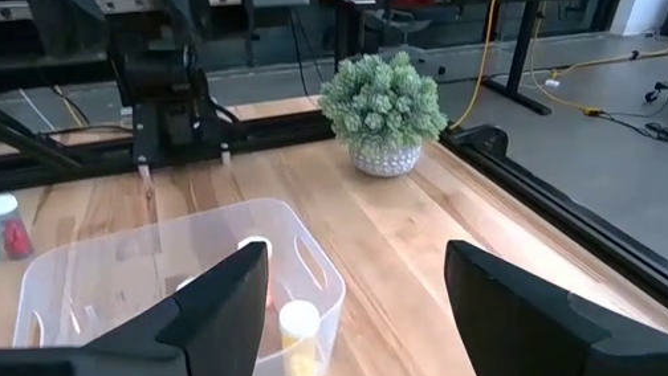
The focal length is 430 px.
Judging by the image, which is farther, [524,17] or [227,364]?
[524,17]

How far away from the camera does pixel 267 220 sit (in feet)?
1.199

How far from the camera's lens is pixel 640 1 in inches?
174.61

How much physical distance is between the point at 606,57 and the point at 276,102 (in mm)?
4444

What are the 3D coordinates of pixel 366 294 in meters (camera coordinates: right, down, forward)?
(0.028, 0.093, 0.377)

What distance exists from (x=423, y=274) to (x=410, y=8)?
2.162m

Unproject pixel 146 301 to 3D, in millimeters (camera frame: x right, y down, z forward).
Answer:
(-156, 94, 354)

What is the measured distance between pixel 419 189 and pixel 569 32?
16.727 feet

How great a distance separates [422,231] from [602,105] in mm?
3344

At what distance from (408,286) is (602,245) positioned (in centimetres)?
20.6

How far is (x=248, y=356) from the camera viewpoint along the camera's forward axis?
0.286 ft

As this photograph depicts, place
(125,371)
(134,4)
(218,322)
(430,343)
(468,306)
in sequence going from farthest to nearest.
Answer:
(430,343), (134,4), (468,306), (218,322), (125,371)

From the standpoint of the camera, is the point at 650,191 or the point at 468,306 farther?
the point at 650,191

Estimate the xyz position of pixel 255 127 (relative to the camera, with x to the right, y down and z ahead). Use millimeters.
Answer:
(-116, -89, 629)

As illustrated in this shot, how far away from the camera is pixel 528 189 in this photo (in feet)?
1.686

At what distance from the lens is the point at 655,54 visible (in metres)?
4.266

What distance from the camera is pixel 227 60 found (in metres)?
3.362

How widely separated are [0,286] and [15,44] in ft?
0.729

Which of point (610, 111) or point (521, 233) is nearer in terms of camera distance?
point (521, 233)

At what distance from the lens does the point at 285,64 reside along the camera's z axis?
3578 millimetres

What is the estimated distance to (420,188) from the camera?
0.527 meters

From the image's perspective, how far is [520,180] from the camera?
0.534 m

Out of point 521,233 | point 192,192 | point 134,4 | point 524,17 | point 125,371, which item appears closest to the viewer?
point 125,371
